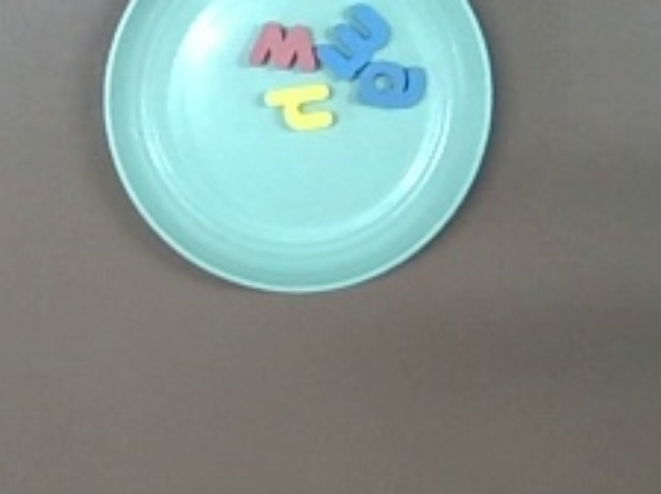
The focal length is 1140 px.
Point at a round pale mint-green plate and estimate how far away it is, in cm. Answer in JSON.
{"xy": [277, 204], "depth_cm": 61.4}
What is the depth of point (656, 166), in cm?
60.9
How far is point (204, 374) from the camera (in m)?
0.639
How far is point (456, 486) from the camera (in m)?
0.643
